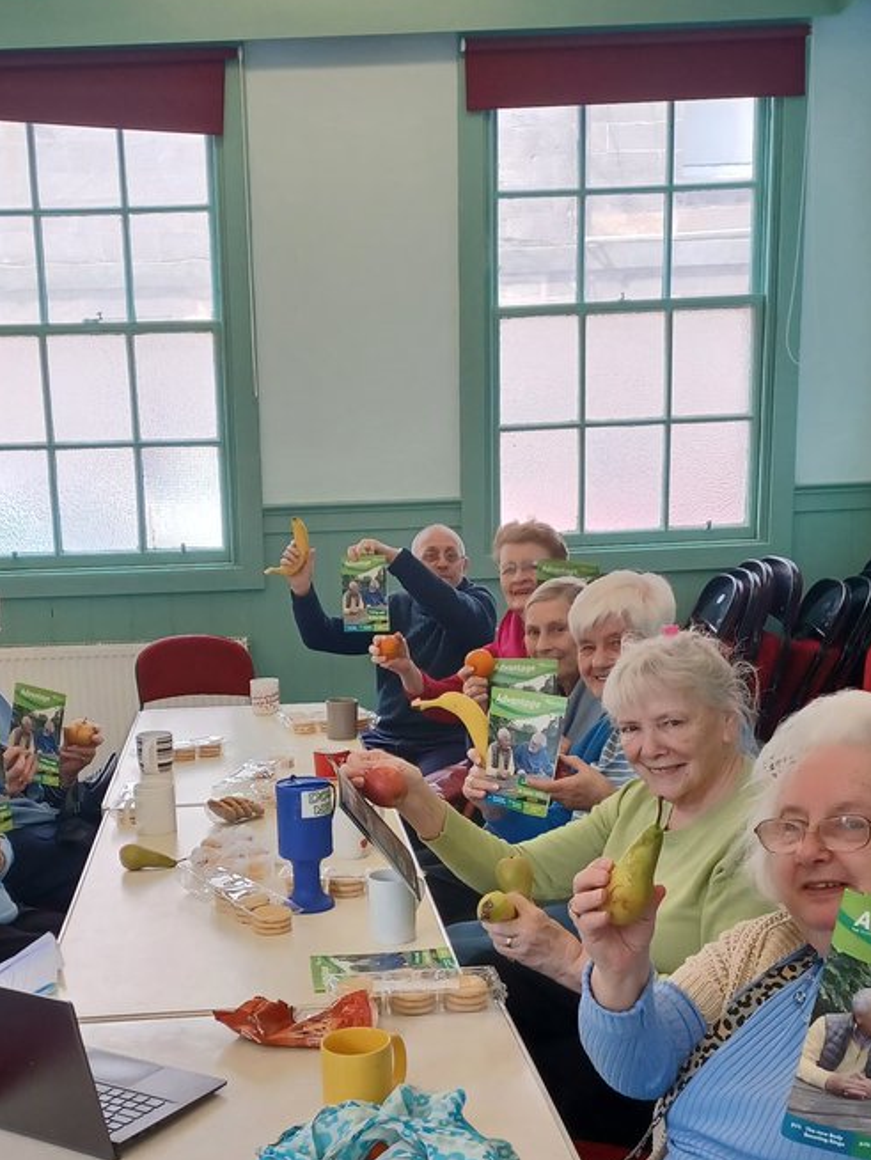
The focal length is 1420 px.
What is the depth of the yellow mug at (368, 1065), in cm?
163.3
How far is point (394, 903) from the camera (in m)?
2.383
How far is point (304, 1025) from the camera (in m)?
1.936
